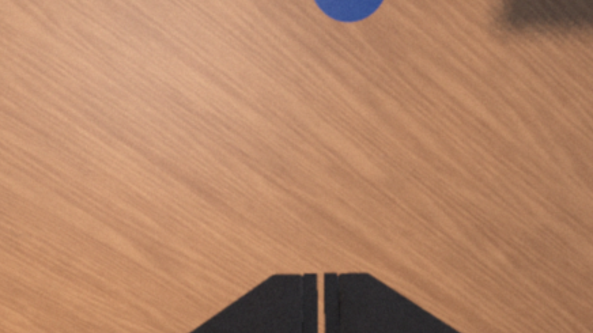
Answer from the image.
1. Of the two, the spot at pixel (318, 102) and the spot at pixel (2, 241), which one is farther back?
spot at pixel (2, 241)
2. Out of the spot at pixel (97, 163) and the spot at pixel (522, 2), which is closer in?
spot at pixel (522, 2)
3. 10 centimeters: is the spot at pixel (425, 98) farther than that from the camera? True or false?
true
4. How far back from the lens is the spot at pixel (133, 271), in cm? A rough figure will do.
31
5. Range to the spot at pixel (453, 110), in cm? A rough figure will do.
26
